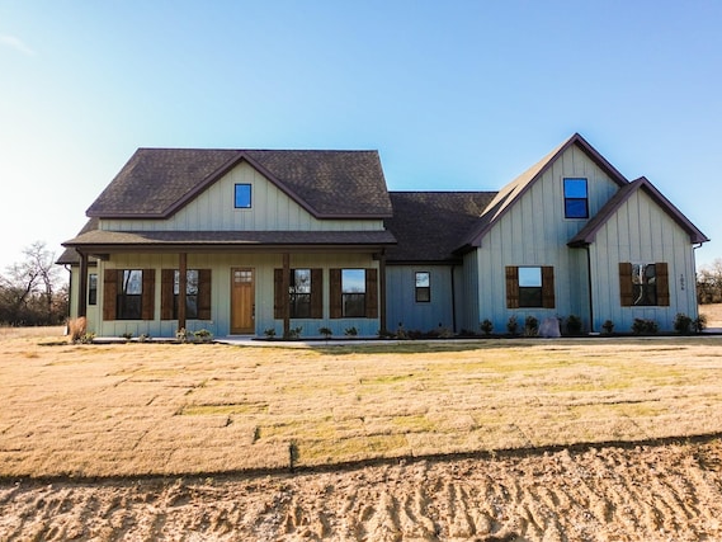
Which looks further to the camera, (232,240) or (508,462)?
(232,240)

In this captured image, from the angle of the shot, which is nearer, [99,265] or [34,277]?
[99,265]

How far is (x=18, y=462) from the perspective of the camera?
17.0ft

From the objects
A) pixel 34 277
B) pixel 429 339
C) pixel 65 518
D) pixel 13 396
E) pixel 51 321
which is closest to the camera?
pixel 65 518

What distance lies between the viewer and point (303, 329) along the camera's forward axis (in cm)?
1634

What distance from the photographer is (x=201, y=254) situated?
1637 cm

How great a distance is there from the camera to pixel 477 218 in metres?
20.0

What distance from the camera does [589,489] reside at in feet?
15.6

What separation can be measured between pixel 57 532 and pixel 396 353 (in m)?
8.27

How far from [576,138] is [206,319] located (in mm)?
13995

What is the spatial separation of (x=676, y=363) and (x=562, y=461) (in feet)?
19.8

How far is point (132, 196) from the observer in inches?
678

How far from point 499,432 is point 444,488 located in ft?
4.88

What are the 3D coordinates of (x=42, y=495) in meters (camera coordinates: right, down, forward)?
(-3.06, 2.16, 4.60)

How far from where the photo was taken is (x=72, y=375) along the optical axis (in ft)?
29.5

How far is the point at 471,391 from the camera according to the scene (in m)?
7.57

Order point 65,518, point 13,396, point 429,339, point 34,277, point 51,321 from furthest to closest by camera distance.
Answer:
1. point 34,277
2. point 51,321
3. point 429,339
4. point 13,396
5. point 65,518

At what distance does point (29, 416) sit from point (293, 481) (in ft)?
13.4

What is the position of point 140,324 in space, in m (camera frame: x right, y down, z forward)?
(-7.45, 1.80, 16.18)

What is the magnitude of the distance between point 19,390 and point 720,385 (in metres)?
11.4

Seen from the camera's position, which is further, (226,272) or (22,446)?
(226,272)

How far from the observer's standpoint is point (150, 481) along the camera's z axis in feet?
15.9

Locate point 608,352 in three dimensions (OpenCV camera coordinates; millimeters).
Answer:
(5728, 1883, 11211)
